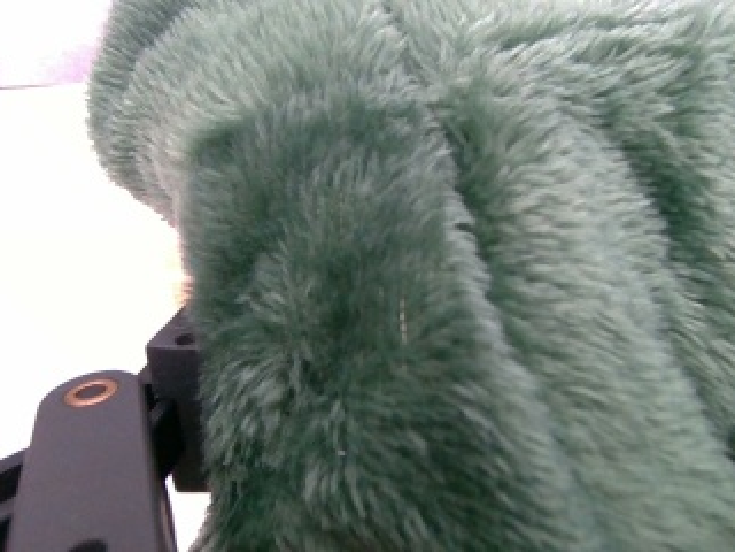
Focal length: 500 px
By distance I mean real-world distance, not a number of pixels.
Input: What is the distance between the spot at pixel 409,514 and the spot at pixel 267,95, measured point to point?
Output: ~55 mm
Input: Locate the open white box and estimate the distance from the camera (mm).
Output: Open white box not found
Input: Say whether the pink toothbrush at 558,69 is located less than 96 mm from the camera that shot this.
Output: Not in frame
